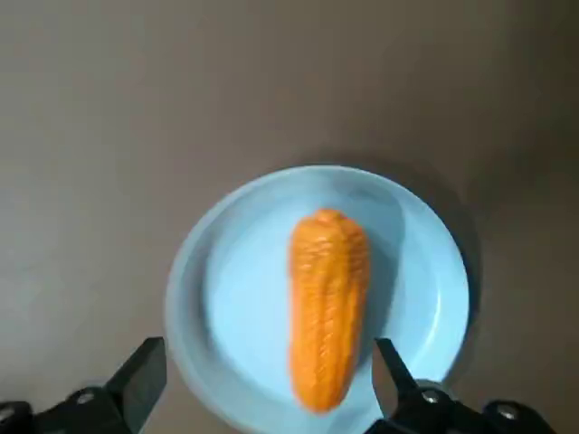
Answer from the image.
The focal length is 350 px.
which nearer the corn at (327,307) or the plate at (425,280) - the corn
width (the corn at (327,307)) - 3.9 cm
real distance the plate at (425,280) to the corn at (327,307) - 7.7 cm
